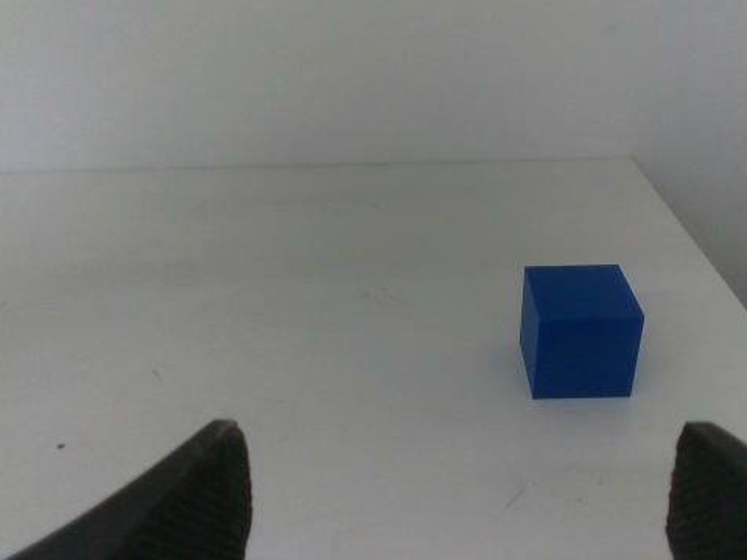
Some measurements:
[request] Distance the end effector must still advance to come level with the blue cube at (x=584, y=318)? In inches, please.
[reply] 8.3 in
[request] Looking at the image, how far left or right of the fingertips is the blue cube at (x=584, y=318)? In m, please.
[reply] right 0.068 m
